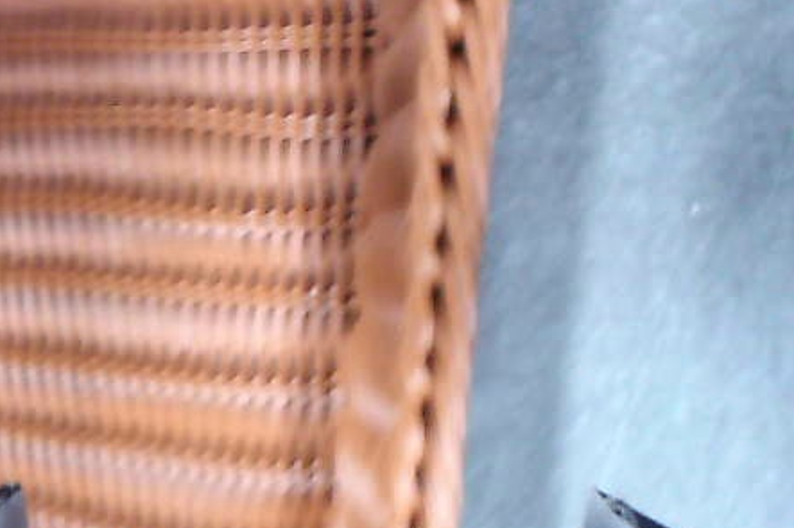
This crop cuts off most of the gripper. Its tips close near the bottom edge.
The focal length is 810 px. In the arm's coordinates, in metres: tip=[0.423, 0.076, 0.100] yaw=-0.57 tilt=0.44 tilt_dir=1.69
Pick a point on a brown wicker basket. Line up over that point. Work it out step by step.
Brown wicker basket: pixel (115, 203)
Spot straight below the gripper: (371, 468)
Offset right in the image ≈ -0.082 m
Offset up in the image ≈ 0.063 m
Image right, in the arm's axes = (cos(yaw), sin(yaw)) = (cos(-0.57), sin(-0.57)) = (0.842, -0.540)
Image up, in the arm's axes = (-sin(yaw), cos(yaw)) = (0.540, 0.842)
Move = offset right × image right + offset up × image up = -0.082 × (0.842, -0.540) + 0.063 × (0.540, 0.842) = (-0.035, 0.097) m
Target = tip + move = (0.423, 0.076) + (-0.035, 0.097) = (0.388, 0.173) m
Distance to move = √((-0.035)² + 0.097²) = 0.103 m
Already lined up (within 0.02 m)? 0.103 ≥ 0.02, so no
